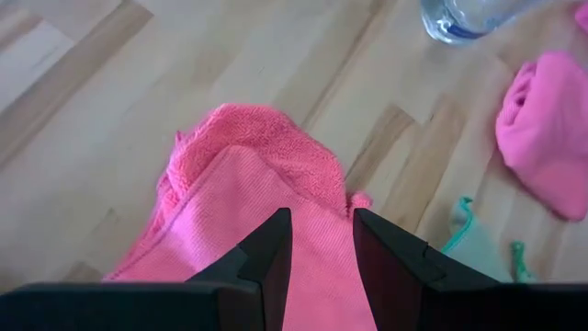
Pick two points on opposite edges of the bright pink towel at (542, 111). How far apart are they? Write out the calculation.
True size: about 16.2 cm
Edges: (542, 55), (542, 201)
Size in pixels = 201 - 55 = 146 px
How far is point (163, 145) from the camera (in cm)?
21.6
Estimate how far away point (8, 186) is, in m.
0.185
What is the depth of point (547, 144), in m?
0.307
